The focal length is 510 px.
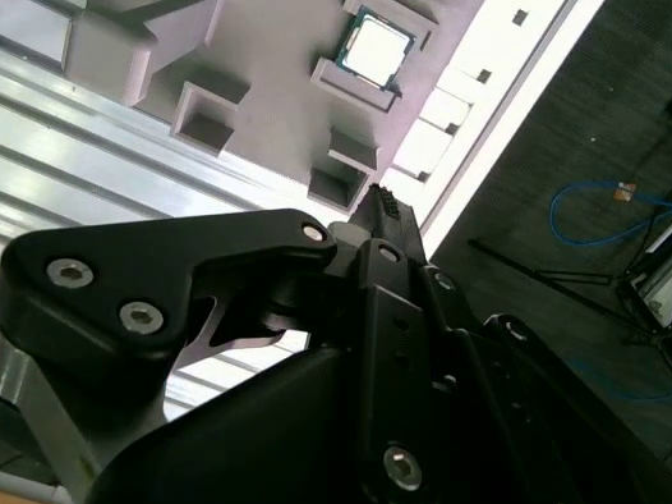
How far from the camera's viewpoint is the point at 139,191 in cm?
38.8

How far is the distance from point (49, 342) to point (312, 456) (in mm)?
41

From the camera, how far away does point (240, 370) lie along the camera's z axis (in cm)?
48.2

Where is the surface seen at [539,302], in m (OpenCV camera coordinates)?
(0.601, 0.149, 1.479)

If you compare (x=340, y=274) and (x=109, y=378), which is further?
(x=340, y=274)

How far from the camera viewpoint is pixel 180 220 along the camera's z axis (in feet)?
0.33

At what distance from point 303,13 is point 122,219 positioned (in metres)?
0.21

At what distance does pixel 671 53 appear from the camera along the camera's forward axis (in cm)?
109.4

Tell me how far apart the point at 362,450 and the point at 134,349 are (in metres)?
0.03

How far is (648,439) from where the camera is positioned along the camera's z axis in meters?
1.77

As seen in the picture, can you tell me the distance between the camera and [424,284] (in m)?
0.12

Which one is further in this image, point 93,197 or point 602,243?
point 602,243

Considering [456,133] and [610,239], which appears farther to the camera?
[610,239]

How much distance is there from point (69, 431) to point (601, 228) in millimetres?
1475

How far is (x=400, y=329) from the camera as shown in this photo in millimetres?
94

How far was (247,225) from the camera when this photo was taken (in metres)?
0.11

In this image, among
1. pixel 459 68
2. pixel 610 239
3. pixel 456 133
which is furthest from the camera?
pixel 610 239

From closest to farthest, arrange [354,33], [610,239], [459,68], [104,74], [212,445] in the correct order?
[212,445] < [104,74] < [354,33] < [459,68] < [610,239]

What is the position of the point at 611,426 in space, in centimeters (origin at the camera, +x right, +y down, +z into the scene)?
(5.6, 3.6, 10.1)

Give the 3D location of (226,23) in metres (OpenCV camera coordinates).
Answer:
(-0.068, -0.142, 0.314)

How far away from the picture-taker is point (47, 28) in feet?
1.08

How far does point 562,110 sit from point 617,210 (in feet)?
1.08

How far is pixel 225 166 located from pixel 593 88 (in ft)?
3.52
